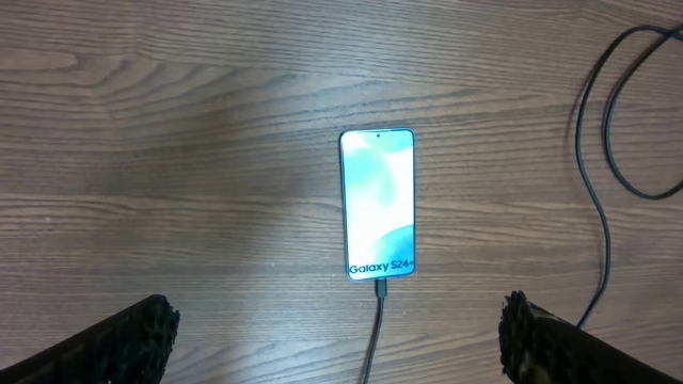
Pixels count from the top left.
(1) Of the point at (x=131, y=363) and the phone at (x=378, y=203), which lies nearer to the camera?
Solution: point at (x=131, y=363)
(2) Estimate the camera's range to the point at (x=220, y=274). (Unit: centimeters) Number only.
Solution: 35
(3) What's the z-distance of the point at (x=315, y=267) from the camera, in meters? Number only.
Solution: 0.37
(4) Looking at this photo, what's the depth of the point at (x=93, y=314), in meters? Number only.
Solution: 0.34
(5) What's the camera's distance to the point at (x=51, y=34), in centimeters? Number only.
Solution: 29
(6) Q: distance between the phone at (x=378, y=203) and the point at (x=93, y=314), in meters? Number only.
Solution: 0.30
